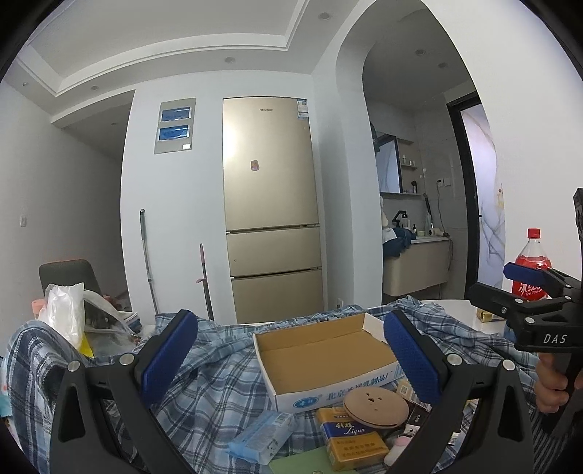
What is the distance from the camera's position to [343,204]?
1.514 m

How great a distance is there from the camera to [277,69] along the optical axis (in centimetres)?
160.9

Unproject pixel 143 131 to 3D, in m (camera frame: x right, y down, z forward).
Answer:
(-1.245, -0.960, 1.399)

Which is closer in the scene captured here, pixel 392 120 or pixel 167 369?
pixel 167 369

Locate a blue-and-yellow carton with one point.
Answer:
(351, 439)

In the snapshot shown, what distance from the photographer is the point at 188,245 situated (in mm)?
1572

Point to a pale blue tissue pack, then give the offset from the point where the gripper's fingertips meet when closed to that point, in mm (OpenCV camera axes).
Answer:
(262, 434), offset (-28, 152, 32)

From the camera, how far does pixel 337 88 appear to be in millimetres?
1326

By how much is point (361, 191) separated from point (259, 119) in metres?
0.797

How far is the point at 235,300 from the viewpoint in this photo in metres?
1.188

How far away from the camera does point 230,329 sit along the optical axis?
47.1 cm

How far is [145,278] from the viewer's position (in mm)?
1496

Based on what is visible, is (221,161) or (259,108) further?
(221,161)

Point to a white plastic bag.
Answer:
(65,313)

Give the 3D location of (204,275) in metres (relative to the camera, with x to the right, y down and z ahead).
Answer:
(-0.545, 0.182, 1.323)

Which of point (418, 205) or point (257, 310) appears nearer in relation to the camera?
point (257, 310)

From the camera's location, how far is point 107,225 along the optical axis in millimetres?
2581

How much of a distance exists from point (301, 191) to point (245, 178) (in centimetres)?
32.0

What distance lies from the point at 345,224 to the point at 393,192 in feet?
2.699

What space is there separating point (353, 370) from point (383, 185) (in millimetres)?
2160
